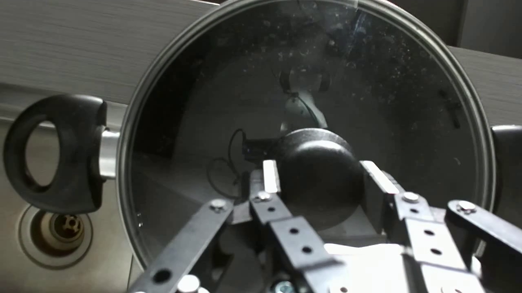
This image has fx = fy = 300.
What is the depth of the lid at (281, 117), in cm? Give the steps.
Physical span ≈ 23.4 cm
Edges: (121, 144), (471, 86)
Apparent span = √((471 − 121)² + (144 − 86)²) = 355 px
Distance from the camera = focal length × physical span / apparent span = 300 × 23.4 / 355 = 19.8 cm
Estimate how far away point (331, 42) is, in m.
0.21
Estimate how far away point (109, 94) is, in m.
0.30
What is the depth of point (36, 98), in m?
0.29
